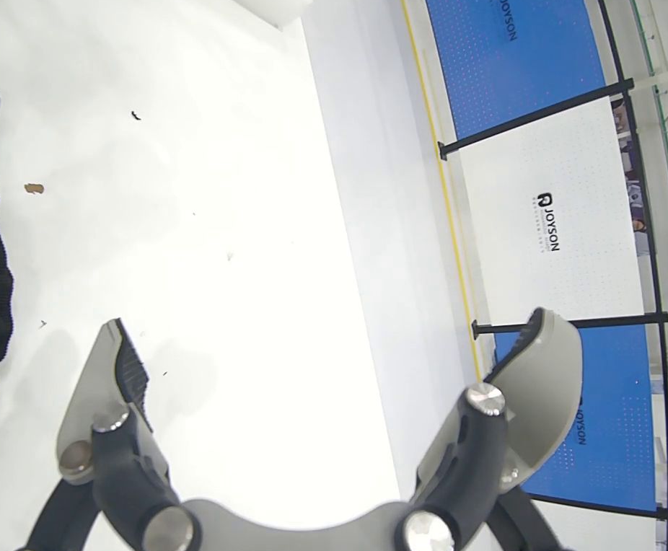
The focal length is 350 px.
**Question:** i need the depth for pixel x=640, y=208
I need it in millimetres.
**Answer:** 2212 mm from the camera.

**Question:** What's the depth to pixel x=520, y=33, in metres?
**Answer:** Its depth is about 2.301 m.

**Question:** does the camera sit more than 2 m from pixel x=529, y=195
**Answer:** yes

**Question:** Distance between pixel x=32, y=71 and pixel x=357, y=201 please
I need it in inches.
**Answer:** I get 60.2 in.

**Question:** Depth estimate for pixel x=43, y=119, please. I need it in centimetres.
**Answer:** I'd say 19.1 cm.

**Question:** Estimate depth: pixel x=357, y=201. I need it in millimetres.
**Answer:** 1678 mm or so.

